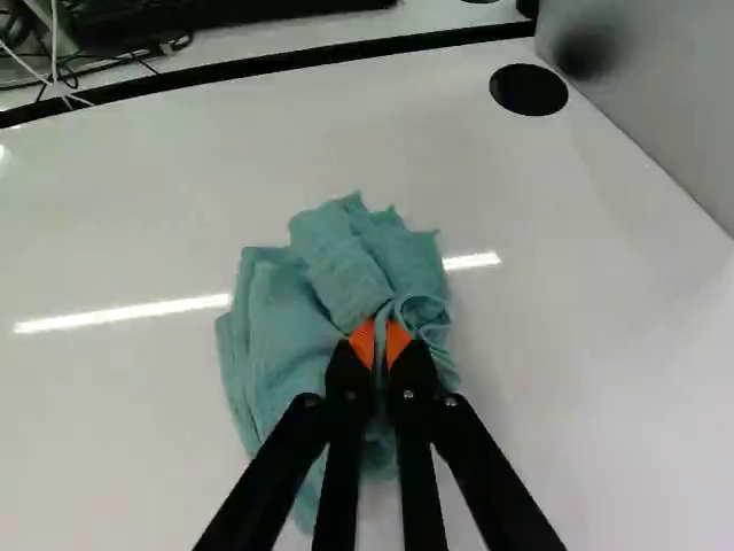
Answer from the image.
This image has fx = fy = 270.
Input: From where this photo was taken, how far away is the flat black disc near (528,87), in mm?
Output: 315
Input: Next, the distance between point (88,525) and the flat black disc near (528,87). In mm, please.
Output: 556
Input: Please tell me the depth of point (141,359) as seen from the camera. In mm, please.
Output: 215
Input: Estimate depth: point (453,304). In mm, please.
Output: 226
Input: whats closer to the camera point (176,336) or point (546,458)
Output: point (546,458)
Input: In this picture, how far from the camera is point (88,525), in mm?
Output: 170
